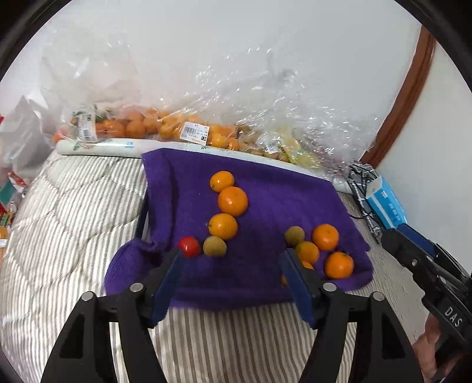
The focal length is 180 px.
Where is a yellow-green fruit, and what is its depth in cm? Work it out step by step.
Pixel: (214, 246)
Edges: (202, 246), (226, 246)
Apparent size = 226 − 202 = 24 px
Real size ≈ 2.7 cm
Depth = focal length × real size ÷ apparent size = 180 × 2.7 ÷ 24 = 20.3 cm
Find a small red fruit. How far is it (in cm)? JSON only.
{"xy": [189, 246], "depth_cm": 18.5}
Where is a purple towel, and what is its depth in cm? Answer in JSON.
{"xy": [277, 188], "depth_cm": 31.8}
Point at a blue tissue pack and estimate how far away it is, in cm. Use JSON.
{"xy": [386, 203], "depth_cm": 32.5}
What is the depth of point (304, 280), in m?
0.081
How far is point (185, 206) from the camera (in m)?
0.240
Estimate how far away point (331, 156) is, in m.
0.341
